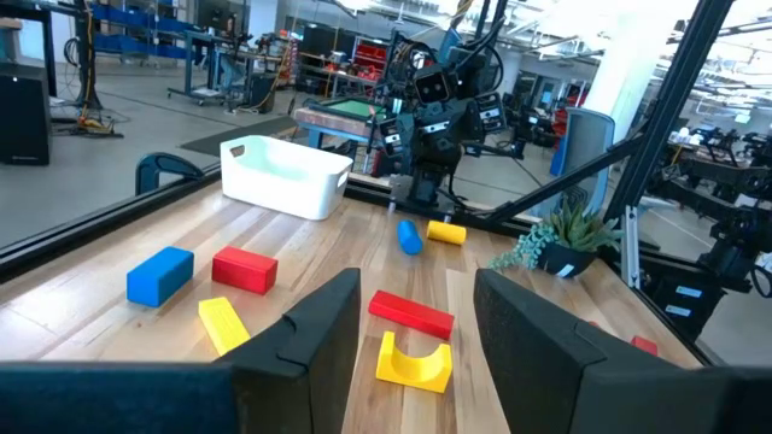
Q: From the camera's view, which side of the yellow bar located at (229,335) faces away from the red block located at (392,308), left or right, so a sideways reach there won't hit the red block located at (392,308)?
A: left
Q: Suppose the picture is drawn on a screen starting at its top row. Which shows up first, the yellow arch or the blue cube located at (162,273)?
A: the blue cube
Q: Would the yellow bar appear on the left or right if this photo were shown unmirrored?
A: left
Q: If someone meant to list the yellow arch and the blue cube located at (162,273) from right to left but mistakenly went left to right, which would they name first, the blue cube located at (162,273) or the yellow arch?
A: the blue cube
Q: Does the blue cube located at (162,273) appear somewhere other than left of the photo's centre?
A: no
